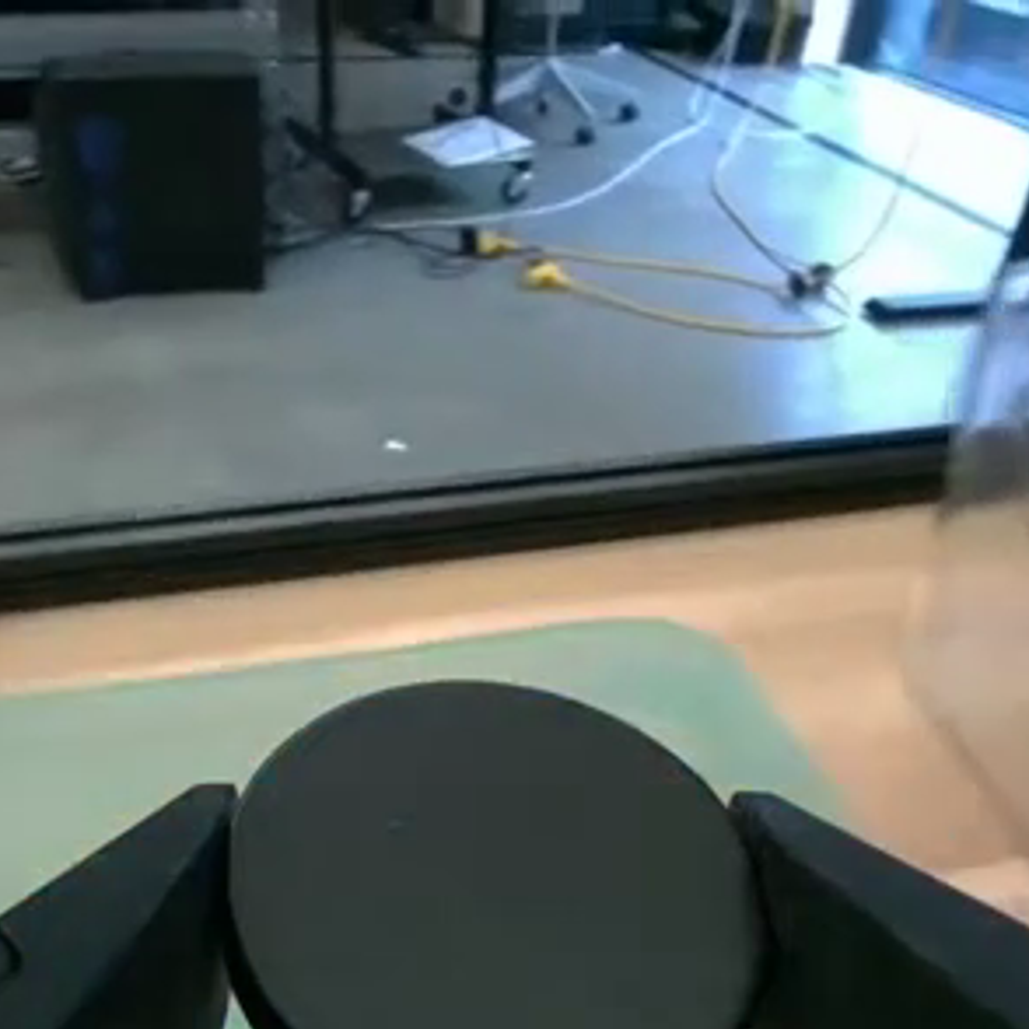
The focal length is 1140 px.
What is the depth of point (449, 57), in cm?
412.1
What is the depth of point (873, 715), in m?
0.306
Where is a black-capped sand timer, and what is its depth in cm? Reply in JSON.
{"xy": [491, 918], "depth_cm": 9.2}
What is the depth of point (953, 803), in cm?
28.1
